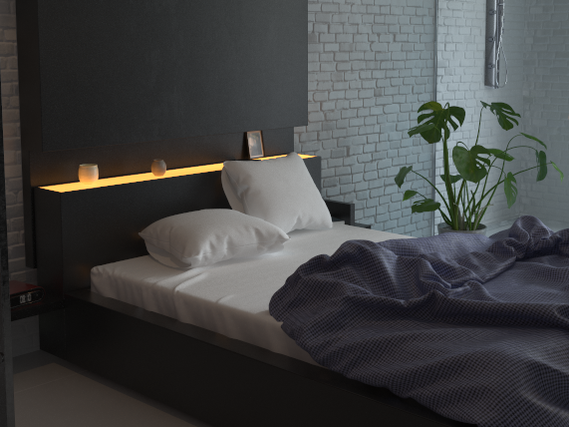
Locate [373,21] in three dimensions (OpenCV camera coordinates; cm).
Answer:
(57, -123, 558)

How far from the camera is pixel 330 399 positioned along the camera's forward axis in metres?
2.82

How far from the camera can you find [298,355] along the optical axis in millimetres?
3042

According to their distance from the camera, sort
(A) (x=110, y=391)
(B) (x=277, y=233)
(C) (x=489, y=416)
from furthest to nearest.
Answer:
(B) (x=277, y=233)
(A) (x=110, y=391)
(C) (x=489, y=416)

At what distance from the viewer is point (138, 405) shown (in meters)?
3.52

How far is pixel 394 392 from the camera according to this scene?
269cm

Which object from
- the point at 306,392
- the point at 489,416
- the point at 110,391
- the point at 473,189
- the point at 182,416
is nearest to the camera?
the point at 489,416

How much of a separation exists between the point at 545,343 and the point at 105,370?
1.88 meters

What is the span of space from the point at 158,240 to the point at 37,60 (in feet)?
3.09

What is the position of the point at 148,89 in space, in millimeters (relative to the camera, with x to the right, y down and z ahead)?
(-642, -589, 4164)

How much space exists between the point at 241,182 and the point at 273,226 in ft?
1.36

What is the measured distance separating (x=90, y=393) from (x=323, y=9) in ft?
8.89

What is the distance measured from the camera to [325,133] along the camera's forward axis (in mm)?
5386

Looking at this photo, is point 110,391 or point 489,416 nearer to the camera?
point 489,416

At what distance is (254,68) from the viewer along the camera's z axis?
4.63 metres

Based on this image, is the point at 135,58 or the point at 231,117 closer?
the point at 135,58

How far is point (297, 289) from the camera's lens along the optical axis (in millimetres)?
3113

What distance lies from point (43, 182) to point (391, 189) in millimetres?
2671

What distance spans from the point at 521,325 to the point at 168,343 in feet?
4.35

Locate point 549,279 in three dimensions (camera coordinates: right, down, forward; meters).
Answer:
(0.97, 0.24, 3.23)

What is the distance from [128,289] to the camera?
3.70 meters

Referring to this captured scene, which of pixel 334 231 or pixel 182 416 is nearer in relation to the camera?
pixel 182 416

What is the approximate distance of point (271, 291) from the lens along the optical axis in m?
3.47
